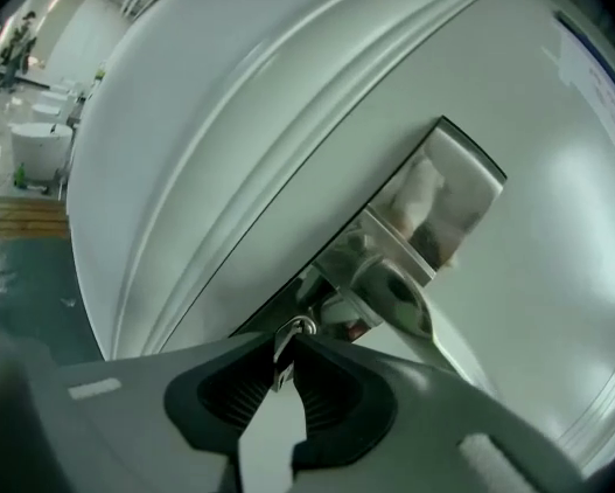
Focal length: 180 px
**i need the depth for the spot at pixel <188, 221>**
approximately 0.156m

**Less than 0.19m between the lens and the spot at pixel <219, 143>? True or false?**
true

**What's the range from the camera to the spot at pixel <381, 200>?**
approximately 0.112m

